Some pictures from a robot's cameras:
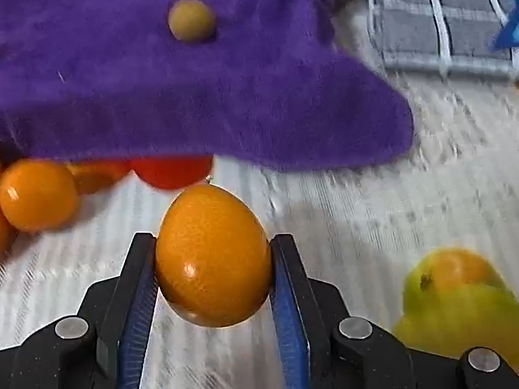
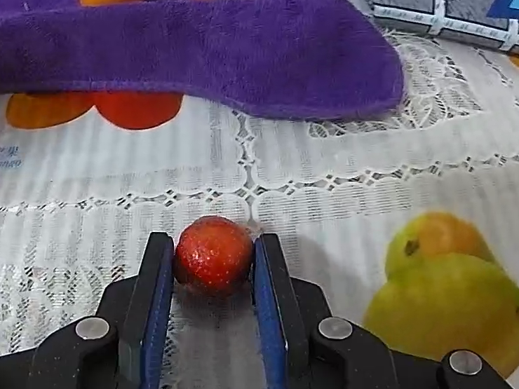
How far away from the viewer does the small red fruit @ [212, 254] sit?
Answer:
approximately 4.3 inches
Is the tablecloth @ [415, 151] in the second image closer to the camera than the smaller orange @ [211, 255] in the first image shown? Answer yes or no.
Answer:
no
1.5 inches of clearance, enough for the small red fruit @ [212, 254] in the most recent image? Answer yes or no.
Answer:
yes
